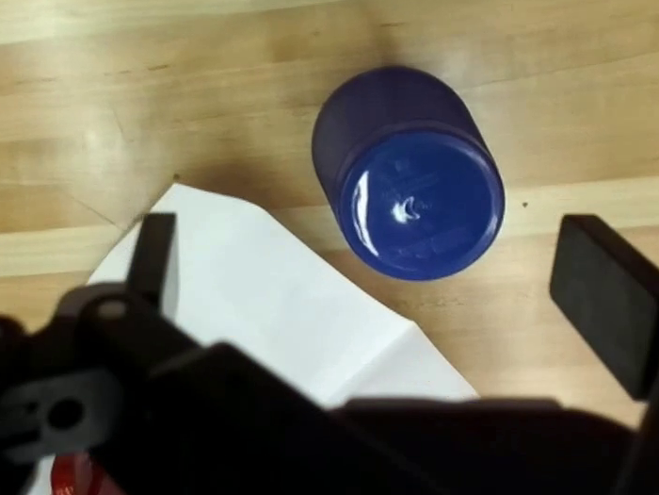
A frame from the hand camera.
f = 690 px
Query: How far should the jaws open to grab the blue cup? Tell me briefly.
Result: The blue cup: about 5.9 cm.
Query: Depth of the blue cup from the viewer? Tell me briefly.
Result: It's about 24.2 cm away.
